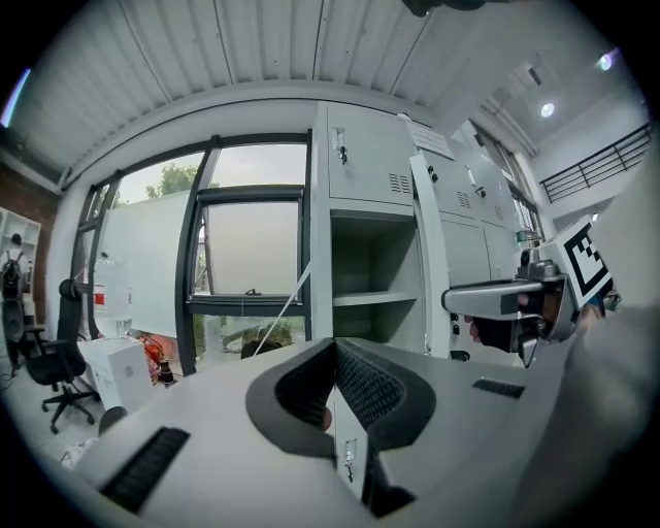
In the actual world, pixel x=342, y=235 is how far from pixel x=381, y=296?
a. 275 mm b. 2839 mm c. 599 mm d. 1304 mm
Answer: a.
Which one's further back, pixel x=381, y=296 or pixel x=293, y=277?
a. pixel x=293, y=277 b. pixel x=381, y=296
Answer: a.
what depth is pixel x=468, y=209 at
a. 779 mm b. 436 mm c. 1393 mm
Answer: b.
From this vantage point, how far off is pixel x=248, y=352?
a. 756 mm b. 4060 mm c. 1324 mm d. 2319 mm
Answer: a.
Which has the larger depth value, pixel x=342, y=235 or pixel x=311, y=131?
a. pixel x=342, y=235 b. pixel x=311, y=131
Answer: b.
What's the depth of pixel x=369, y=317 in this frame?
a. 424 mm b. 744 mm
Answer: b.
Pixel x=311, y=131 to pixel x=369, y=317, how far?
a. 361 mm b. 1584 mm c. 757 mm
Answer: b.
